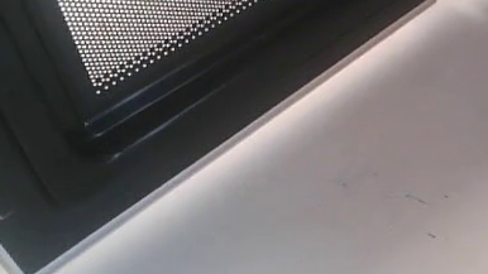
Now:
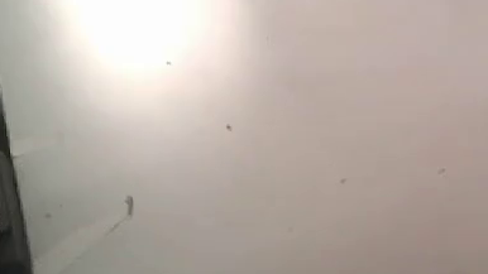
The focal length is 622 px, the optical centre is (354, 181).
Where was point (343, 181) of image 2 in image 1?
hidden
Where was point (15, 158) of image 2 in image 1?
out of view
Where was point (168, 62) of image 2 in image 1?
out of view
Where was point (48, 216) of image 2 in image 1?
out of view
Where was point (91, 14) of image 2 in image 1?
out of view
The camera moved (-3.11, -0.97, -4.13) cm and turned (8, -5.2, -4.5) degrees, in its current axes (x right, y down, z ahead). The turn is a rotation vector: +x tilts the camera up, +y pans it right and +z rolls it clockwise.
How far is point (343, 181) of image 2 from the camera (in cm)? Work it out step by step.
In image 1: hidden, so can't triangulate
Estimated depth ≈ 47.4 cm
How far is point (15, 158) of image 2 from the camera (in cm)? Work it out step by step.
In image 1: out of view, so can't triangulate
Estimated depth ≈ 50.0 cm
